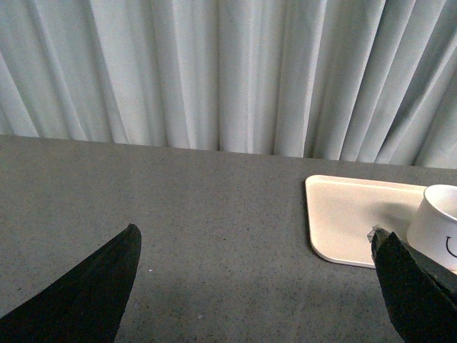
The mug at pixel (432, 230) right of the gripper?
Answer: Yes.
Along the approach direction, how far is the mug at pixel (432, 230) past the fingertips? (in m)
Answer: 0.19
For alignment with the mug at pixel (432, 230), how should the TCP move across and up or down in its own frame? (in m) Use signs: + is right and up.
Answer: (0.24, -0.16)
